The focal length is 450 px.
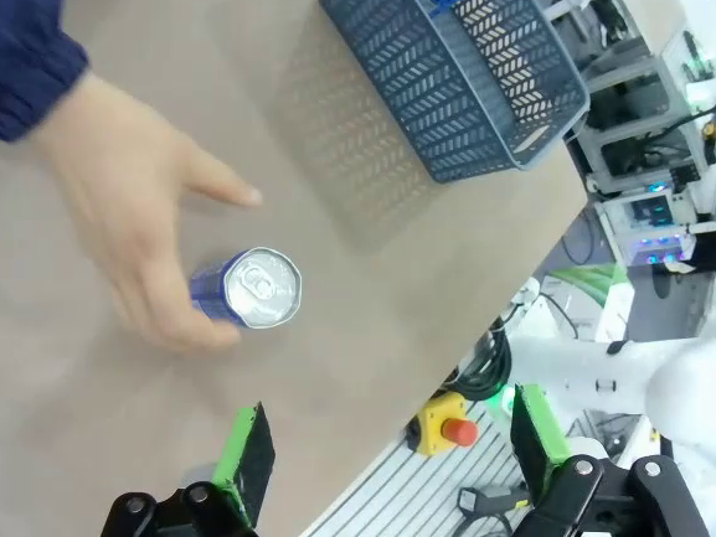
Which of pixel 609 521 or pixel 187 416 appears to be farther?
pixel 187 416

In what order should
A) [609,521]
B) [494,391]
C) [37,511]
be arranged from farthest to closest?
[494,391] > [37,511] > [609,521]

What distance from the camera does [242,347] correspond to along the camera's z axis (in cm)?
37.4

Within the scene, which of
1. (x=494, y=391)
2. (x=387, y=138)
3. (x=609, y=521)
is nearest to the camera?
(x=609, y=521)

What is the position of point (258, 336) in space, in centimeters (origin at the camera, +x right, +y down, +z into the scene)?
(-8.6, 5.9, 37.9)

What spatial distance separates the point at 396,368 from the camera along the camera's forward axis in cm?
44.0

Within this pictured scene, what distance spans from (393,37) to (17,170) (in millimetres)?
343

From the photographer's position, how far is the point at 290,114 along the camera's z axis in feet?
1.30

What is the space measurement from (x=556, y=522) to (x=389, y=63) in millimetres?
401

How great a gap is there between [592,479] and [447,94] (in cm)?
34.3

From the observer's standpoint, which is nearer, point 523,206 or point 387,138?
point 387,138

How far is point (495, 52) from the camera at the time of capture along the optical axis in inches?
18.86

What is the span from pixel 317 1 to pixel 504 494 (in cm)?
78.4

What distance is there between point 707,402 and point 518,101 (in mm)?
440

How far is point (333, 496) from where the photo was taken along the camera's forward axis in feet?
1.34

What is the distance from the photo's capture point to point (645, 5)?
1201 mm

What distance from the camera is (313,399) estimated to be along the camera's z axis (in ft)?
1.31

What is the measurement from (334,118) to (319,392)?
10.20 inches

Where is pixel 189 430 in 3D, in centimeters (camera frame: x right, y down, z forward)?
(-14.6, 13.8, 35.0)

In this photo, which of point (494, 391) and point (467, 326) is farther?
point (494, 391)

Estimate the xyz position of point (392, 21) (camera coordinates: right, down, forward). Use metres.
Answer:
(0.028, -0.217, 0.352)

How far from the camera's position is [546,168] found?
542 mm

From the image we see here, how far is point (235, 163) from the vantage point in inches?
14.68
